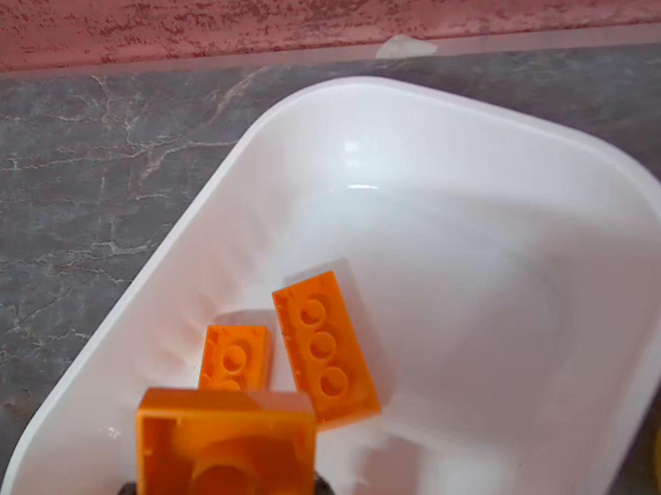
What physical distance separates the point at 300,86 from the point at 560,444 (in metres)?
0.235

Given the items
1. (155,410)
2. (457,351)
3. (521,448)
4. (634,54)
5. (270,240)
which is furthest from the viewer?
(634,54)

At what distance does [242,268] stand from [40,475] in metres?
0.129

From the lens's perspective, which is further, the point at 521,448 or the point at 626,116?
the point at 626,116

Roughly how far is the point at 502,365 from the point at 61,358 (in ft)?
0.762

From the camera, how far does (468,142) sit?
0.212 meters

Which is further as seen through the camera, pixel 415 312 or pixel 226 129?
pixel 226 129

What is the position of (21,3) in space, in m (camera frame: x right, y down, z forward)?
(-0.267, -0.200, 0.356)

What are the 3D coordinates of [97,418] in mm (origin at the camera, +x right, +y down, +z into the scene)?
(-104, 72, 192)

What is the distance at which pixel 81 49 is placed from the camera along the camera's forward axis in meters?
0.398

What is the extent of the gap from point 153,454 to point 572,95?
0.272 meters

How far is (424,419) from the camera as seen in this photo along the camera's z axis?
21.2 centimetres

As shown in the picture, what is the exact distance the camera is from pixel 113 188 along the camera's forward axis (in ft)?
1.014

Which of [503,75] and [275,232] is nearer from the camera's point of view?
[275,232]

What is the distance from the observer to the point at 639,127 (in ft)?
0.864

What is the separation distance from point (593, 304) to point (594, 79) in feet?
0.436

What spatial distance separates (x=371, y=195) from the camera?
260 mm

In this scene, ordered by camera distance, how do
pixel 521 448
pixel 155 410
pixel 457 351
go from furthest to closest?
pixel 457 351, pixel 521 448, pixel 155 410

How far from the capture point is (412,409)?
0.703 ft

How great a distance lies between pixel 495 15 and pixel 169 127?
8.62 inches

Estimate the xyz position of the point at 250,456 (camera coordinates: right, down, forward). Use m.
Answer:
(-0.014, 0.033, 0.079)

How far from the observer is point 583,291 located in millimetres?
209

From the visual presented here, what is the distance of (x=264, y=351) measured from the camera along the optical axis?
0.223 meters
